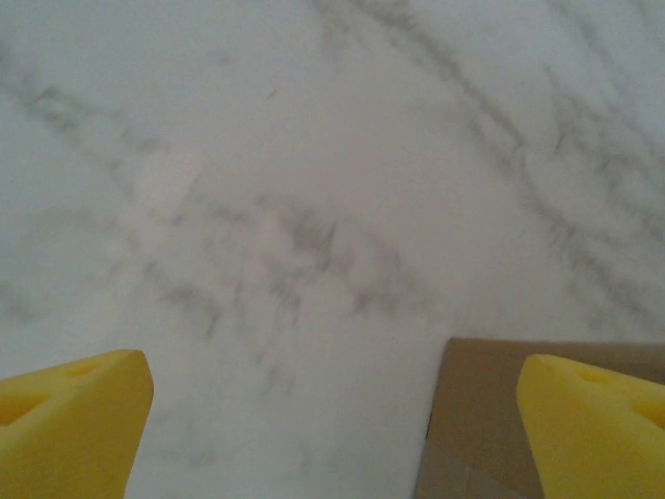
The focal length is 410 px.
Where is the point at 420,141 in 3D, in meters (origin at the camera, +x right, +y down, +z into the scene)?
(0.045, -0.053, 0.203)

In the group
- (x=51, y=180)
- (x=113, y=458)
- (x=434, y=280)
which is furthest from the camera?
(x=434, y=280)

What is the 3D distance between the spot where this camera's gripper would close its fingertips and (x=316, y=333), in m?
0.08

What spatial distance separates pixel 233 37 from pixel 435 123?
10.6 centimetres

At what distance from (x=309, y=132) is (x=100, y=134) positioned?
87mm

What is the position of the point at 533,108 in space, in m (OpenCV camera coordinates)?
(0.114, -0.078, 0.226)

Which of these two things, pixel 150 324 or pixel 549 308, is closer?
pixel 150 324

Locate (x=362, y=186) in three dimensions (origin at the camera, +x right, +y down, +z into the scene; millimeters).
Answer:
(14, -28, 190)

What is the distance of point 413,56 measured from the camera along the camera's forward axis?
0.692 feet

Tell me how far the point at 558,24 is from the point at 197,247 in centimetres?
24.7

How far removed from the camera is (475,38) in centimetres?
22.4

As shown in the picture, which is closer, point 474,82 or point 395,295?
point 395,295

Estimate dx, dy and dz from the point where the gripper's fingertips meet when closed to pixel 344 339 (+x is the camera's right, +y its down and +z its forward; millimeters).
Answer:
(5, 10, 80)

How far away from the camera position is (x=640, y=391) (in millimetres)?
73

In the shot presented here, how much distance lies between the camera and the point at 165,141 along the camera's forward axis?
170 mm

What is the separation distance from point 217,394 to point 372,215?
10.1 centimetres

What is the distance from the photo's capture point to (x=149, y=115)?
170 millimetres

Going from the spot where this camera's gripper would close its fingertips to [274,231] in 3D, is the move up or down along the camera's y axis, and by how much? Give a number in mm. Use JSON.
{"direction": "up", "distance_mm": 37}

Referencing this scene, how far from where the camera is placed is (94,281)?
154mm

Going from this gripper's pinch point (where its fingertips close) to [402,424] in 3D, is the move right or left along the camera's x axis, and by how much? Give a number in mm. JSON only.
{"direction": "right", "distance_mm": 30}

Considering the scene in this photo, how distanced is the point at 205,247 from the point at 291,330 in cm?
4.9

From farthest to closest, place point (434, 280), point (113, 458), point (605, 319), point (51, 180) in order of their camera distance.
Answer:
1. point (605, 319)
2. point (434, 280)
3. point (51, 180)
4. point (113, 458)

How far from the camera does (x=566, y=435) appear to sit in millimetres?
77

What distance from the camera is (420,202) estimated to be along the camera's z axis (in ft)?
0.65

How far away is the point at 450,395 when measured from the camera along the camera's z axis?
0.17 m

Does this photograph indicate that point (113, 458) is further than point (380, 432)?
No

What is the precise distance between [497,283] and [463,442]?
0.259 feet
